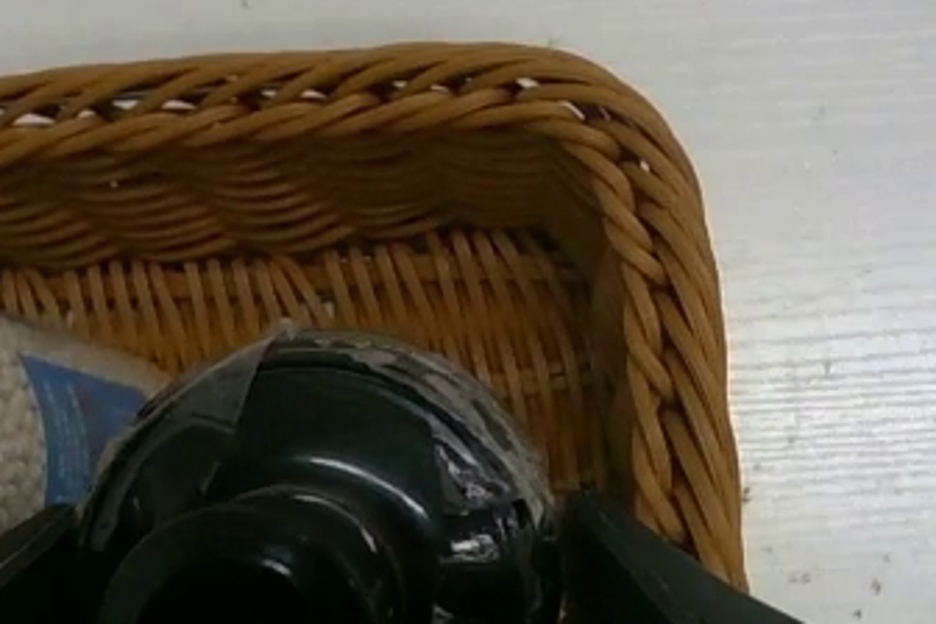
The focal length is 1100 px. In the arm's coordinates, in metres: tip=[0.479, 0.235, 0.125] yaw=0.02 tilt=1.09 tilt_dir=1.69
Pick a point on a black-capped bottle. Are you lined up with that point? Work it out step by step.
Black-capped bottle: pixel (318, 614)
Spot straight below the gripper: (327, 524)
Gap right in the image ≈ 0.010 m
Gap up in the image ≈ -0.012 m
Image right, in the arm's axes = (cos(yaw), sin(yaw)) = (cos(0.02), sin(0.02)) = (1.000, 0.020)
Image up, in the arm's axes = (-sin(yaw), cos(yaw)) = (-0.020, 1.000)
Move = gap right × image right + gap up × image up = 0.010 × (1.000, 0.020) + (-0.012) × (-0.020, 1.000) = (0.010, -0.012) m
New position = tip + move = (0.479, 0.235) + (0.010, -0.012) = (0.489, 0.223) m
Distance to move = √(0.010² + (-0.012)²) = 0.016 m
Lined up (within 0.02 m)? 0.016 < 0.02, so yes
